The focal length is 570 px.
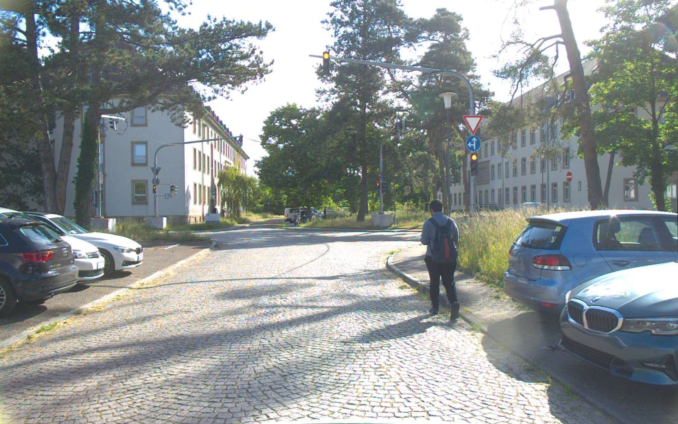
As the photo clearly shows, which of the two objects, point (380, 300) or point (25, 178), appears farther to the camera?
point (25, 178)

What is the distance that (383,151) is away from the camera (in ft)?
154

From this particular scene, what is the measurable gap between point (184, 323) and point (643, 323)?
584 centimetres

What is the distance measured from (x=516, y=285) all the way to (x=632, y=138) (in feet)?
101

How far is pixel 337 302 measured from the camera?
968 cm

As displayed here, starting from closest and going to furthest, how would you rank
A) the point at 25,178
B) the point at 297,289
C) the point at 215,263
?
the point at 297,289, the point at 215,263, the point at 25,178

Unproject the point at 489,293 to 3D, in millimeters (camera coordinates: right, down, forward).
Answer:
(2520, 1414, 9931)

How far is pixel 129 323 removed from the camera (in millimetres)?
8218

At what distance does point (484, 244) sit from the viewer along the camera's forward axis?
485 inches

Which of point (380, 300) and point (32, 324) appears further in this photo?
point (380, 300)

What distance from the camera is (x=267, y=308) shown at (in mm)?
9126

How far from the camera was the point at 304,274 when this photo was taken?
14.0 m

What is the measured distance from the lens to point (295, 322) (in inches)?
317

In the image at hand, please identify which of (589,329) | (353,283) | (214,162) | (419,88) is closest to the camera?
(589,329)

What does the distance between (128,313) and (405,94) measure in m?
37.8

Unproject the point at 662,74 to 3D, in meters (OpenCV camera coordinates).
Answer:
(16.43, -6.61, 29.48)

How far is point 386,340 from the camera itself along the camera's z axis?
688cm

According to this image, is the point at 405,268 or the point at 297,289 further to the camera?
the point at 405,268

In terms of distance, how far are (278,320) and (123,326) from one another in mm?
2166

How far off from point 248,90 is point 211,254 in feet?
41.5

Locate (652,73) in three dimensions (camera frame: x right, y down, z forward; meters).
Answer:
(16.31, -6.81, 30.17)

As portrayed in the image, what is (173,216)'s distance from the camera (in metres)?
53.9

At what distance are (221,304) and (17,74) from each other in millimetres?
15304
